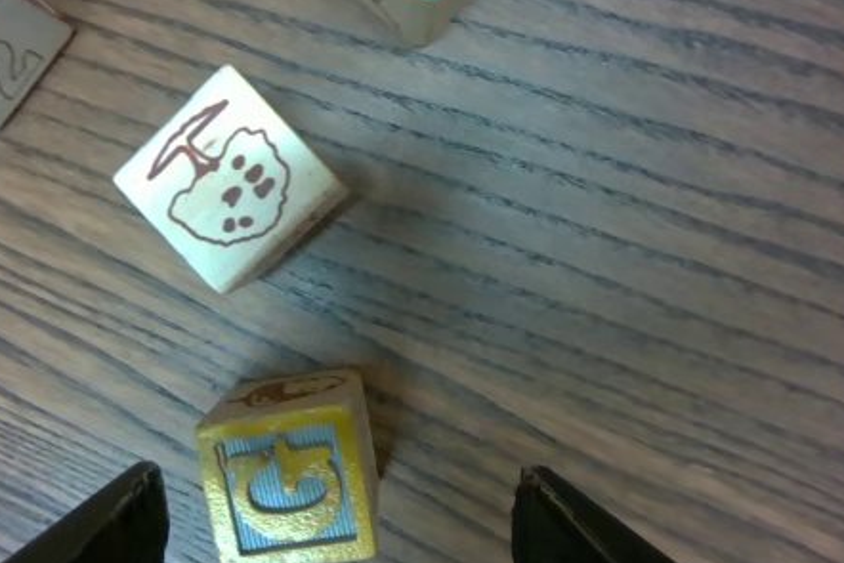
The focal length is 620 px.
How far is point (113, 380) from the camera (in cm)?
14.6
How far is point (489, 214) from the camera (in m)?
0.136
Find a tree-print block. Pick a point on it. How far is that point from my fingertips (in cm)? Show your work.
Where the fingertips would meet: at (335, 499), depth ≈ 9.5 cm
Tree-print block: at (230, 186), depth ≈ 11.0 cm
Ahead = object depth − fingertip depth = 11.0 − 9.5 = 1.5 cm
Right of the fingertips ≈ -1.9 cm
Down from the fingertips ≈ -5.0 cm
Distance = √(ahead² + right² + down²) = √(1.5² + (-1.9)² + (-5.0)²) = 5.6 cm
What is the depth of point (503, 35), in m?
0.132
